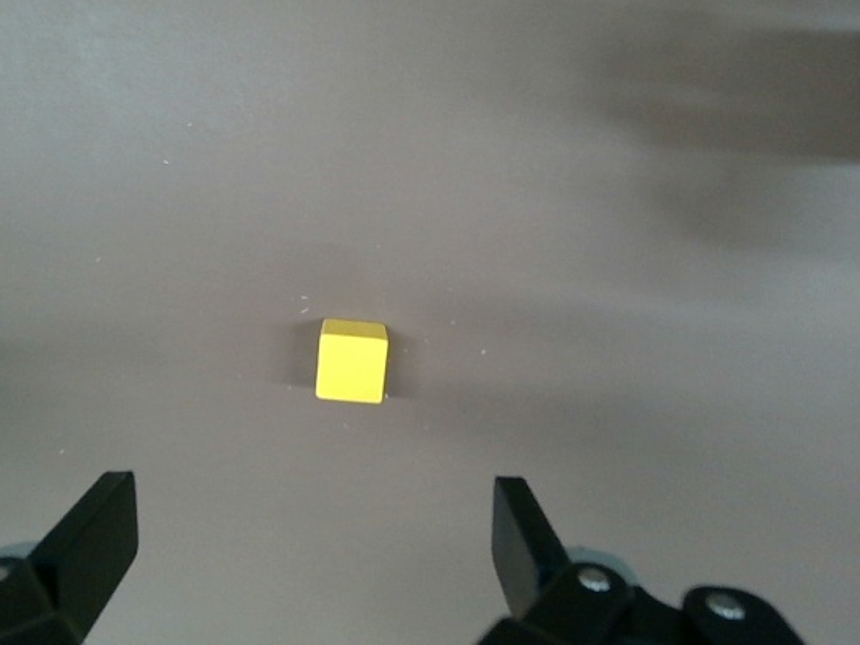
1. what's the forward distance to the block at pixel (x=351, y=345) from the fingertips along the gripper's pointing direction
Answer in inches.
11.3
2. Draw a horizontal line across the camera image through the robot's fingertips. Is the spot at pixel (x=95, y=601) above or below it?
below
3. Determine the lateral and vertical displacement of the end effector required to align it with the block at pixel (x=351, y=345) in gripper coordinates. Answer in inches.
right 0.3, down 1.2
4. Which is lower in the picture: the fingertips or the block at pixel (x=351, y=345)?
the fingertips
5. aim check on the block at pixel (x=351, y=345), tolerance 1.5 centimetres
no
